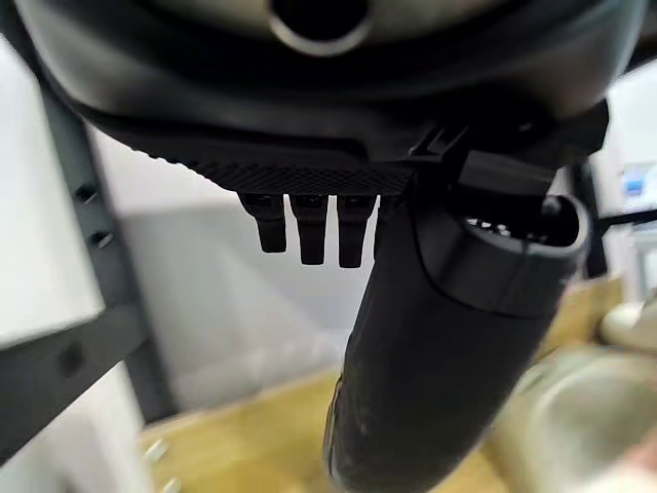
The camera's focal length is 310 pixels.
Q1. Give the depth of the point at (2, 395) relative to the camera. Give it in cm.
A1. 8.4

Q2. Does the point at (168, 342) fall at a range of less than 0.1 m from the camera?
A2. no

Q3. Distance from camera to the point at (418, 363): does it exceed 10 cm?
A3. no

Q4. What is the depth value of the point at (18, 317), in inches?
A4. 8.6

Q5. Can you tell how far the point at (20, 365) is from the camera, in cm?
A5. 9.5

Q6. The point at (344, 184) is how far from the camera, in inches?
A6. 3.0

